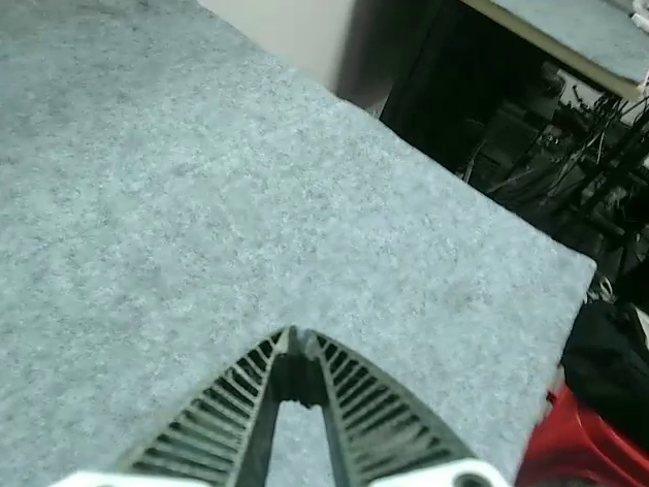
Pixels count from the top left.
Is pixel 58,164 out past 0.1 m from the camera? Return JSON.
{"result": true}

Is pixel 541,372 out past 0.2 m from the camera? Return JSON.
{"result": true}

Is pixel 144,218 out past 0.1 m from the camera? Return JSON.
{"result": true}

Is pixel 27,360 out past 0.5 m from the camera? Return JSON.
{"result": false}

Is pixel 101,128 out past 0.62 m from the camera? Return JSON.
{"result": false}

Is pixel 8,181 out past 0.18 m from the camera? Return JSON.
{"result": true}

